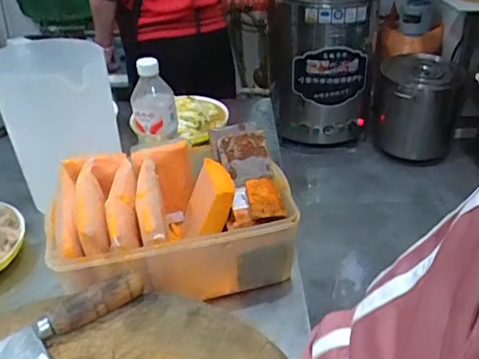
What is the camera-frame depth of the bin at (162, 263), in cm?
67.9
